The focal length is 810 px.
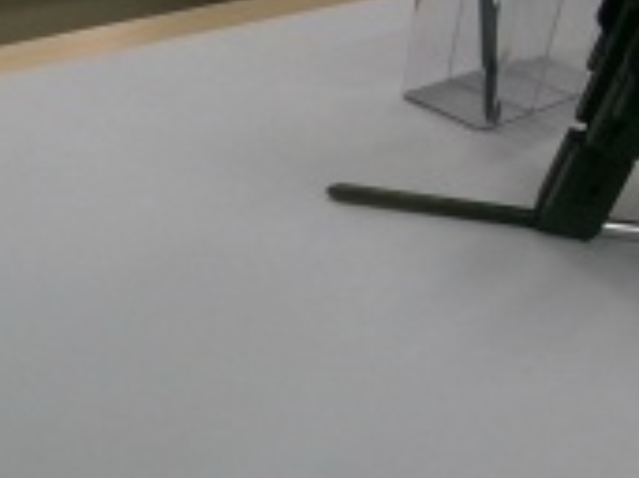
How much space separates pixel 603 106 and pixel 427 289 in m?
0.09

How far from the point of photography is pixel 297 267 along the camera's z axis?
305 mm

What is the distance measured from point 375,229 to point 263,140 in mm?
91

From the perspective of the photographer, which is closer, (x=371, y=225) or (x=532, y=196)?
(x=371, y=225)

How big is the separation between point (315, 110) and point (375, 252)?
135 millimetres

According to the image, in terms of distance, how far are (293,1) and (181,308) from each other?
0.44 metres

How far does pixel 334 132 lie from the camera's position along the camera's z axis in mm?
408

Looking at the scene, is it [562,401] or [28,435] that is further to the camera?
[562,401]

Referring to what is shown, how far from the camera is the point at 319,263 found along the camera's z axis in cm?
30.8

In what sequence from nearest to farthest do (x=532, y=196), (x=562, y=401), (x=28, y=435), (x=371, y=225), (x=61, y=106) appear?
(x=28, y=435)
(x=562, y=401)
(x=371, y=225)
(x=532, y=196)
(x=61, y=106)

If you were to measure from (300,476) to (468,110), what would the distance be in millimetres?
258

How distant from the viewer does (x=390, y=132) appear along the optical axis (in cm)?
41.4

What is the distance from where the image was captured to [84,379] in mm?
242

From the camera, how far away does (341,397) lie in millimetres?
247

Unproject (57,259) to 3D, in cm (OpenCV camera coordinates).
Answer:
(-9.8, 0.8, 29.3)

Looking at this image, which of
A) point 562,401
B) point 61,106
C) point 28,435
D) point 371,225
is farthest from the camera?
point 61,106

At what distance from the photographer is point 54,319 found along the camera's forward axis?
26.4 cm

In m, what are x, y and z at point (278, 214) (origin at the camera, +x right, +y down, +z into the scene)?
(-0.018, -0.010, 0.335)

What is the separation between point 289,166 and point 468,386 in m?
0.15

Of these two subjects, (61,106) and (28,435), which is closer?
(28,435)

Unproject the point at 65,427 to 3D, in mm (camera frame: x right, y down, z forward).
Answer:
(-73, 54, 224)

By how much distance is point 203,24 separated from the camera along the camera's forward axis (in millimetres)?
610

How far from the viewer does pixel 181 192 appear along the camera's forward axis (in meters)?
0.34
